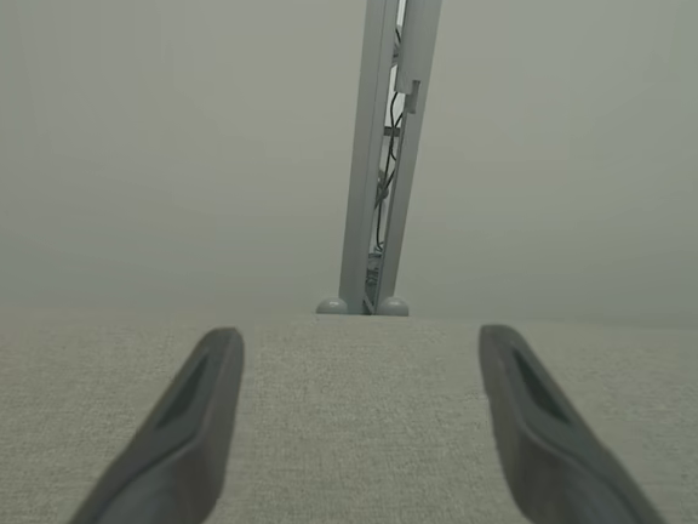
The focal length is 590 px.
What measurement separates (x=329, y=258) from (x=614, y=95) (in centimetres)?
37.2

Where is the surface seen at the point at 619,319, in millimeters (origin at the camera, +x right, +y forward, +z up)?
(365, 777, -77)

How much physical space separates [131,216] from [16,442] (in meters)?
0.432

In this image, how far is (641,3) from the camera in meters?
0.622

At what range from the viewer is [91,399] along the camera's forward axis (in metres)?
0.305

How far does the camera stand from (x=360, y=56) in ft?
2.040

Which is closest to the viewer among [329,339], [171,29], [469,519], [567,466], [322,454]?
[567,466]

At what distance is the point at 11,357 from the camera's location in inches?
13.49

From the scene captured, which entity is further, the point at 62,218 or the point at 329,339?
the point at 62,218

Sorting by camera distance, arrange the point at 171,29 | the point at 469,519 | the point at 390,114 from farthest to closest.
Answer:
the point at 390,114, the point at 171,29, the point at 469,519

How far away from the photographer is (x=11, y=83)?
61.0 cm

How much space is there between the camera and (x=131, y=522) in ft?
0.213

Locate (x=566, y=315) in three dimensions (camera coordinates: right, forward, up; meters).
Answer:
(0.289, 0.770, -0.071)

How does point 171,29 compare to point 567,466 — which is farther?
point 171,29

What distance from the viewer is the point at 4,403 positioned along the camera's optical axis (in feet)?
0.983

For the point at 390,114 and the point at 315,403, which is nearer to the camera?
the point at 315,403

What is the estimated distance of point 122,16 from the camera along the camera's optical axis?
59.2 cm

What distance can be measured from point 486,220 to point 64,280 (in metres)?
0.502

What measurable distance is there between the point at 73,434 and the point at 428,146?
501mm

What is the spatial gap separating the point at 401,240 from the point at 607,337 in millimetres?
319

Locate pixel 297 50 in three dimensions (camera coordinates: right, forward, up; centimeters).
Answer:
(-5.1, 61.4, 21.3)

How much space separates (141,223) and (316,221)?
197 millimetres

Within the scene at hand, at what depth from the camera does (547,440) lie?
2.97 inches
